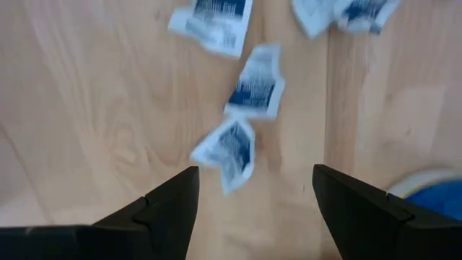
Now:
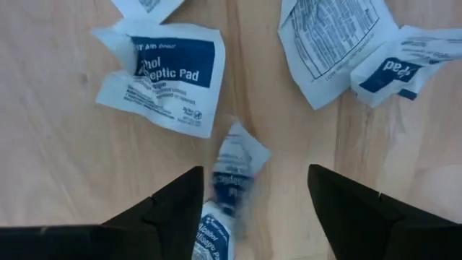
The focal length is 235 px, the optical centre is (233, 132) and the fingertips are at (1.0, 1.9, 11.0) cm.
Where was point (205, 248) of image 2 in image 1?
[231, 152]
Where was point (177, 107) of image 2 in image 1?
[220, 33]
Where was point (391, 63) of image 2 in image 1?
[357, 1]
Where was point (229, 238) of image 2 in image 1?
[250, 143]
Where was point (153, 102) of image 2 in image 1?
[204, 30]
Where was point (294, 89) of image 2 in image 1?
[297, 24]
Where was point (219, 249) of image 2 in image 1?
[242, 152]
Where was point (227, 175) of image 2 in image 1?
[250, 85]
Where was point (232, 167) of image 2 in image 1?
[255, 77]
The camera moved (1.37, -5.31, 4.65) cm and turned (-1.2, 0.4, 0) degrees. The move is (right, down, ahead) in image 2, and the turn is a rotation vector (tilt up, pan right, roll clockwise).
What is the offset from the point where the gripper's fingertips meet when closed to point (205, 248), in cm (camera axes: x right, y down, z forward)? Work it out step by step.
Match in image 1: (231, 152)
Lens distortion: small
Without the rotation = (231, 152) rotated by (1.2, -0.4, 0) degrees = (229, 147)
Shift in y = 147 - 248 = -101 px
Pixels from centre = 147 - 132 = 15 px
Depth = (focal length * move down - pixels from centre * move ahead) / shift = (235 * (-5.31) - 15 * 4.65) / (-101) = (-1247.85 - 69.75) / (-101) = -1317.6 / (-101) = 13.0 cm
Right of the camera = (x - centre x) * depth / focal length = (205 - 233) * 13.0 / 235 = -1.5 cm
Down from the camera = (y - centre y) * depth / focal length = (248 - 132) * 13.0 / 235 = 6.4 cm
Offset = (right, down, depth) - fingertips = (-1.5, 6.4, 13.0) - (1.0, 1.9, 11.0) = (-2.5, 4.5, 2.0) cm
Between the fingers? no
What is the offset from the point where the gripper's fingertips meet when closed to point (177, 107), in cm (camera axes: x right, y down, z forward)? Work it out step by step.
Match in image 1: (220, 33)
Lens distortion: small
Without the rotation = (220, 33) rotated by (1.2, -0.4, 0) degrees = (218, 27)
Shift in y = 27 - 107 = -80 px
Pixels from centre = 27 - 132 = -105 px
Depth = (focal length * move down - pixels from centre * move ahead) / shift = (235 * (-5.31) - (-105) * 4.65) / (-80) = (-1247.85 - (-488.25)) / (-80) = -759.6 / (-80) = 9.5 cm
Right of the camera = (x - centre x) * depth / focal length = (177 - 233) * 9.5 / 235 = -2.3 cm
Down from the camera = (y - centre y) * depth / focal length = (107 - 132) * 9.5 / 235 = -1.0 cm
Offset = (right, down, depth) - fingertips = (-2.3, -1.0, 9.5) - (1.0, 1.9, 11.0) = (-3.3, -2.9, -1.5) cm
Between the fingers? no
